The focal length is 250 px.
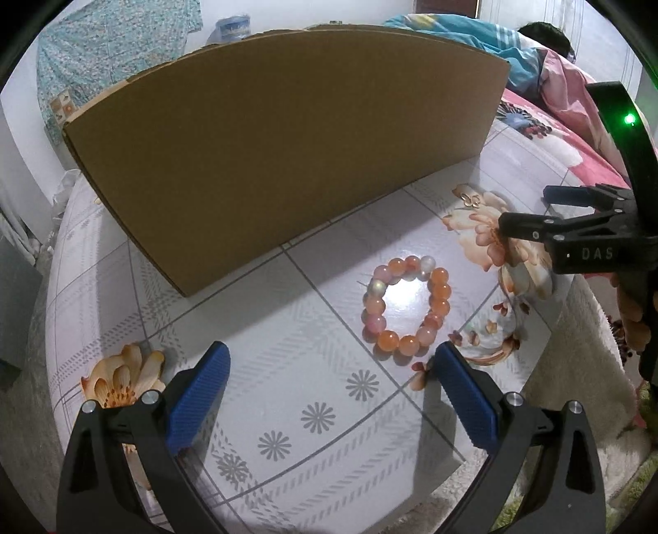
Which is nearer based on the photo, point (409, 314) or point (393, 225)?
point (409, 314)

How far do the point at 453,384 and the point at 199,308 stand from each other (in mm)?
130

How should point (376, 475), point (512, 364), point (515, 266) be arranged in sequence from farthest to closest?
point (515, 266) > point (512, 364) > point (376, 475)

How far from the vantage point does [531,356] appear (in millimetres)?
106

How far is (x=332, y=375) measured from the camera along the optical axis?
0.11 metres

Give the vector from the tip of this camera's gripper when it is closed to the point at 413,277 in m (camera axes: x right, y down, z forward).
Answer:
(0.047, -0.035, 0.004)

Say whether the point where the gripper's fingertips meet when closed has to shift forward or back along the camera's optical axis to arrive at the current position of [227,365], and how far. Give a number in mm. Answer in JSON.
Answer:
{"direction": "back", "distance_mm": 24}

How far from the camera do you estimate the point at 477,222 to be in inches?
6.23

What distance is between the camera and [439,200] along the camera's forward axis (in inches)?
6.63

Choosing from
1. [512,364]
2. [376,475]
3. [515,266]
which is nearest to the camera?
[376,475]

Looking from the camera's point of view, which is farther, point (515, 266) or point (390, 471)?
point (515, 266)

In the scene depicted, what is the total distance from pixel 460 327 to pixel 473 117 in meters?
0.17

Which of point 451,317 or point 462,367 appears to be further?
point 451,317

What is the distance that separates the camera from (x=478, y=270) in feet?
0.45

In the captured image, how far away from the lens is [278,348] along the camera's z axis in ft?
0.38

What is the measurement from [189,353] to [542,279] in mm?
226

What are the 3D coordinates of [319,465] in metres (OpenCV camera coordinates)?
(-0.004, 0.081, 0.087)

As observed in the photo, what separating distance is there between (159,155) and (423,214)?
0.508 feet

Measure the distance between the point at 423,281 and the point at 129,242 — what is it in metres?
0.21

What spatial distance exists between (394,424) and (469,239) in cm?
12.4

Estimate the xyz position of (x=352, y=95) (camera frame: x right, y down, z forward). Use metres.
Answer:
(0.010, -0.079, 0.089)

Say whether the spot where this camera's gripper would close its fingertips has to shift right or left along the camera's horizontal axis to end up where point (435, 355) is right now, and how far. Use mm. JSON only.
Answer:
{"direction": "right", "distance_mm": 49}

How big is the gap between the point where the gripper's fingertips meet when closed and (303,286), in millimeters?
33

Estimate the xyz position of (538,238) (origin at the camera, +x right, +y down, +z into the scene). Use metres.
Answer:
(0.131, -0.024, 0.117)

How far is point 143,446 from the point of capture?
0.137 ft

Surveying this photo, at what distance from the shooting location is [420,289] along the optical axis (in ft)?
0.43

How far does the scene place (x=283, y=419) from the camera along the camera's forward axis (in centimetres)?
9.8
